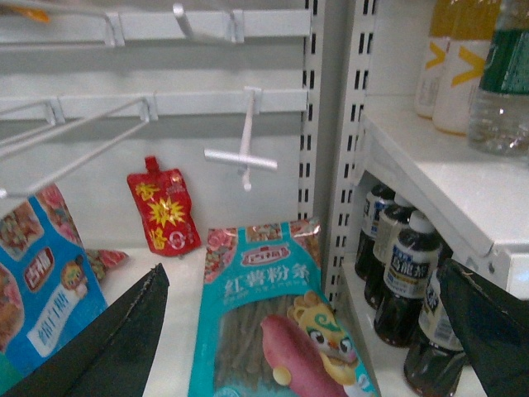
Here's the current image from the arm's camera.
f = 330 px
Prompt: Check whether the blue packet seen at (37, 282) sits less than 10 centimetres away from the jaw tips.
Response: No.

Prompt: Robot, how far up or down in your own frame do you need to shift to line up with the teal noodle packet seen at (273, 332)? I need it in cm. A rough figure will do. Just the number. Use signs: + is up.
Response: -25

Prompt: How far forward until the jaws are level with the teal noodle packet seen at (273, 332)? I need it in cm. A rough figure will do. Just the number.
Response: 18

